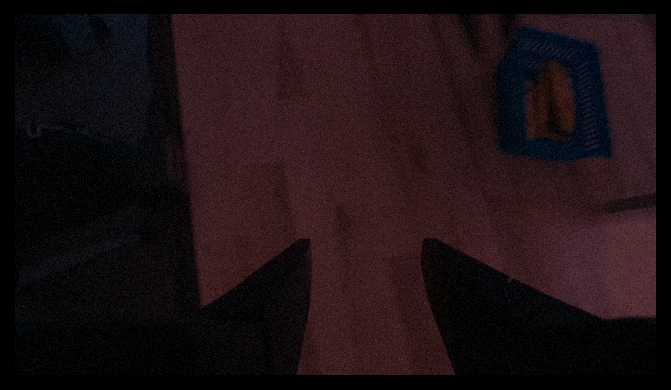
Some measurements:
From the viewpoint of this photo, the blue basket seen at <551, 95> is 15.8 inches away.
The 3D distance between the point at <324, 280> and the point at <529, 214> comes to 10.3 inches.
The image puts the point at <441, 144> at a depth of 15.3 inches.
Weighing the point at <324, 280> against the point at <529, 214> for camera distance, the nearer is the point at <324, 280>.
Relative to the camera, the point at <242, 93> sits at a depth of 13.9 inches.
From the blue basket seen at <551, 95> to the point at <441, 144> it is 6.1 inches.
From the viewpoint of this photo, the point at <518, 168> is 15.9 inches away.
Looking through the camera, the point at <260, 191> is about 13.0 inches away.
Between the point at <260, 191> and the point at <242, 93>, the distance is 4.4 inches.
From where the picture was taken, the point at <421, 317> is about 13.0 inches away.
